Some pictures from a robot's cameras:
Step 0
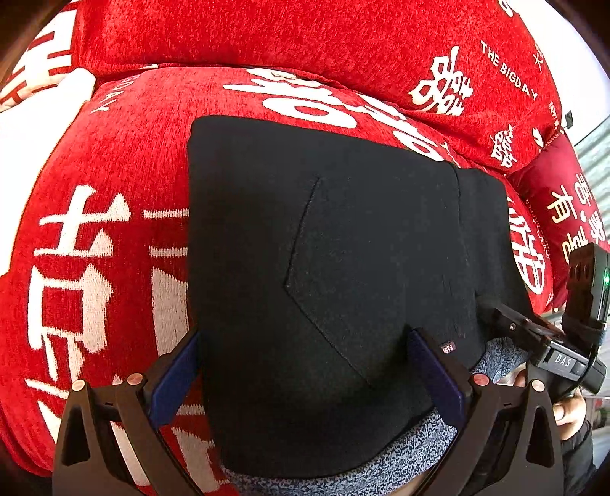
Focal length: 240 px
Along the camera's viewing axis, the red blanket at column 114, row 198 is 4.5 inches out.
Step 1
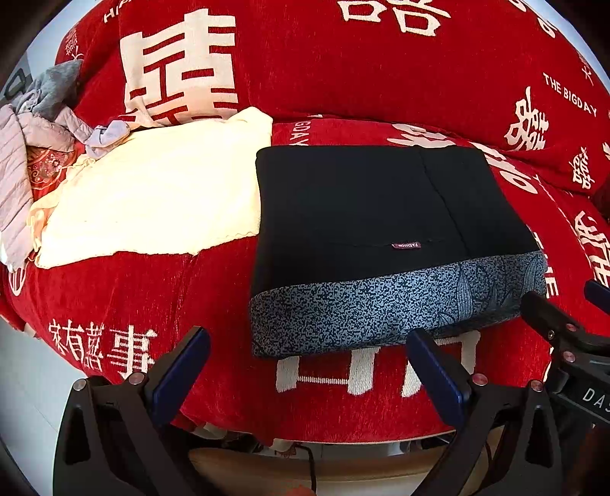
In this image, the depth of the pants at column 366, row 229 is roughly 6.3 inches.
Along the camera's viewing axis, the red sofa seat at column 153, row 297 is 8.1 inches out.
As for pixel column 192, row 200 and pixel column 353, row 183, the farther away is pixel column 192, row 200.
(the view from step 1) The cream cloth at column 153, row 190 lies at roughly 11.7 inches from the camera.
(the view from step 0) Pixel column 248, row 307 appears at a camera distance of 3.5 inches.
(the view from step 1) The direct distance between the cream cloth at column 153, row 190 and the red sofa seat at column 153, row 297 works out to 7.4 inches.
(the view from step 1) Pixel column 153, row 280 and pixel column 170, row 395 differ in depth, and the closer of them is pixel column 170, row 395.
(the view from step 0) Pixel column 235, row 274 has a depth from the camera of 3.6 inches.
